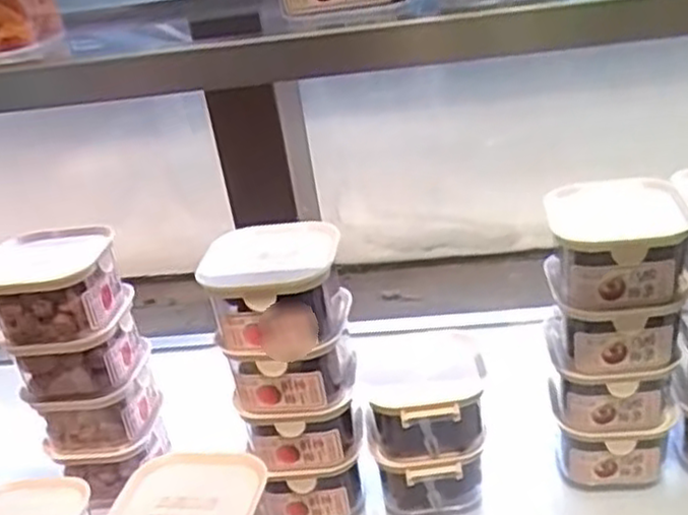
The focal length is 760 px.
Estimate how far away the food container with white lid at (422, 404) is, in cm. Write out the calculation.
Endpoints: (425, 333), (425, 458)
Actual span ≈ 11.7 cm
Span in the image = 458 − 333 = 125 px
Depth = focal length × actual span / span in the image = 760 × 11.7 / 125 = 71.1 cm
